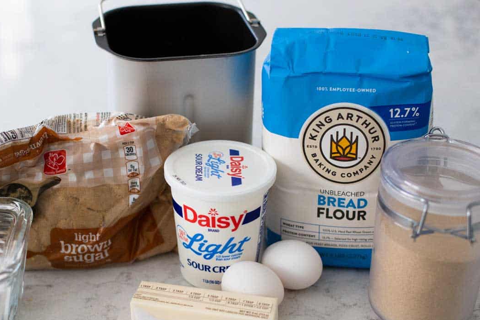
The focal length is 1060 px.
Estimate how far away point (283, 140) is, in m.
0.928
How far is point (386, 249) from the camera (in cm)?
86.8
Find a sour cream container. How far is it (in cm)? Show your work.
Pixel: (217, 206)
Edges: (207, 288), (226, 141)
Span in pixels = √((226 - 207)² + (288 - 141)²) = 148 px
Physical span ≈ 12.8 cm
Depth = focal length × physical span / span in pixels = 1060 × 12.8 / 148 = 91.7 cm
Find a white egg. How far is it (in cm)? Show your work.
Pixel: (294, 263)
Edges: (266, 249), (319, 276)
Span in pixels = √((319 - 266)² + (276 - 249)²) = 59 px
Physical span ≈ 5.2 cm
Depth = focal length × physical span / span in pixels = 1060 × 5.2 / 59 = 93.4 cm
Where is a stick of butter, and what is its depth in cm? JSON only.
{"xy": [204, 315], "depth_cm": 87.0}
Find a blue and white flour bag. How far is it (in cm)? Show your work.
Pixel: (338, 131)
Edges: (323, 261), (361, 30)
Span in pixels = √((361 - 323)² + (261 - 30)²) = 234 px
Physical span ≈ 20.2 cm
Depth = focal length × physical span / span in pixels = 1060 × 20.2 / 234 = 91.5 cm
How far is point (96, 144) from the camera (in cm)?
94.0
